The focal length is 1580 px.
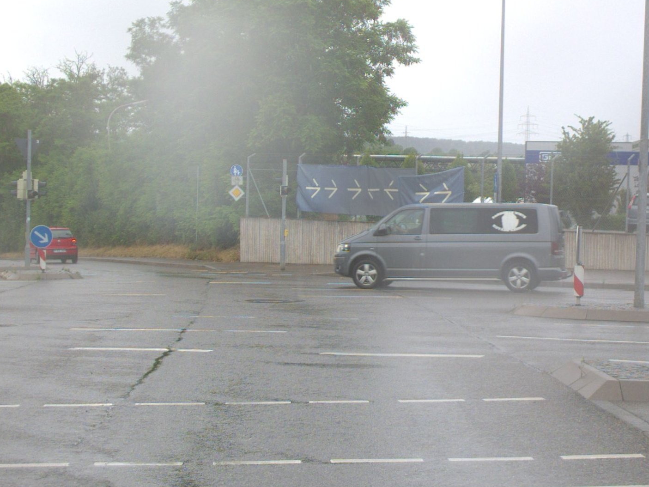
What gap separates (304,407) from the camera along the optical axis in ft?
41.2

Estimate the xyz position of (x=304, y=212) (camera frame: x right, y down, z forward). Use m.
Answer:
(-0.70, -1.09, 55.21)

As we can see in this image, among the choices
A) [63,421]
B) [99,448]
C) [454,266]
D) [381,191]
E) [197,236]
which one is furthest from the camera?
[197,236]

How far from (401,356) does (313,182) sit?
110 ft

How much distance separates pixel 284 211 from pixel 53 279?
15.5m

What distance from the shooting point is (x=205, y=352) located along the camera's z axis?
1794cm

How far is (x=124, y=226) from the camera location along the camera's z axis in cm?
7978

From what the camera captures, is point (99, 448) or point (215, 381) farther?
point (215, 381)

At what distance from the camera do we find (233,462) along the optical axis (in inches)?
385

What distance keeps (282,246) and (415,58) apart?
9.04m

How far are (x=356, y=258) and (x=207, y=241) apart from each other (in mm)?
14356

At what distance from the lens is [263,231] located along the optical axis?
52.5 meters

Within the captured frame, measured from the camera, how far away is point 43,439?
10775mm

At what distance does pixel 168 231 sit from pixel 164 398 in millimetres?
58587

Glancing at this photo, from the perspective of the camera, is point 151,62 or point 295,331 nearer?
point 295,331

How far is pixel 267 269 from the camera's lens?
1866 inches

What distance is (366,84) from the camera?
5340cm

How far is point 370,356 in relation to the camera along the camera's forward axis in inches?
684

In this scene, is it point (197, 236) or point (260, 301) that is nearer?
point (260, 301)

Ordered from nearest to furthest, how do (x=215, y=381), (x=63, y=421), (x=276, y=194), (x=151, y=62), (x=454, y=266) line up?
1. (x=63, y=421)
2. (x=215, y=381)
3. (x=454, y=266)
4. (x=276, y=194)
5. (x=151, y=62)

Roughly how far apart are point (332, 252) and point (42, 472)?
41.0 metres

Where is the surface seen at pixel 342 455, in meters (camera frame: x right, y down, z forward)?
(0.12, 1.34, 10.06)

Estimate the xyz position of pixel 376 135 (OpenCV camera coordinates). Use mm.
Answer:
(1787, -3716, 54535)
